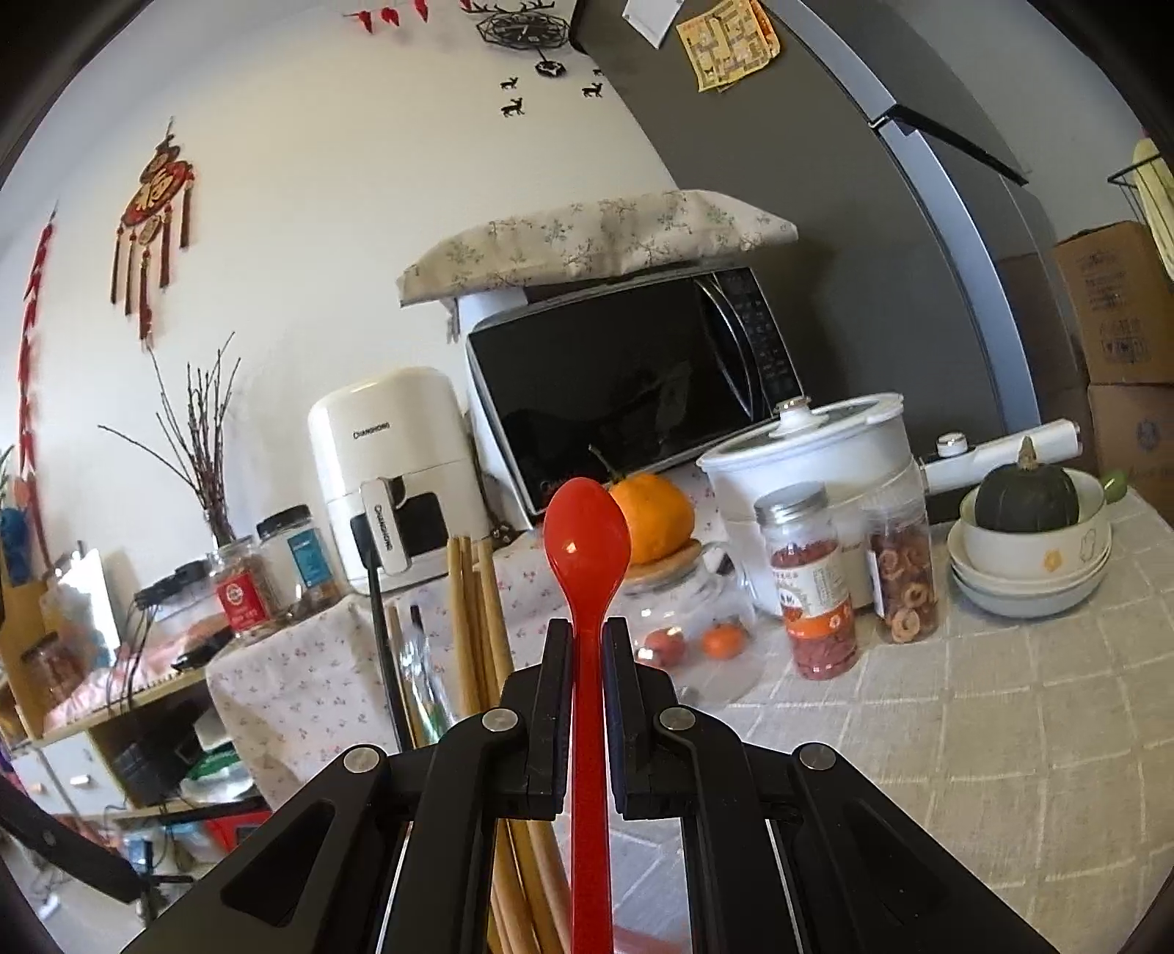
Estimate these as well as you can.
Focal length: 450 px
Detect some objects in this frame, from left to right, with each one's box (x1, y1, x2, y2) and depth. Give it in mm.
1. glass jar: [210, 536, 281, 637], 501 mm
2. glass jar: [256, 504, 342, 620], 540 mm
3. white air fryer: [308, 368, 489, 593], 549 mm
4. black microwave oven: [467, 266, 801, 519], 578 mm
5. orange pumpkin: [610, 473, 695, 564], 344 mm
6. white electric pot: [698, 393, 1081, 616], 327 mm
7. glass jar: [754, 482, 858, 680], 294 mm
8. glass jar: [863, 465, 938, 644], 283 mm

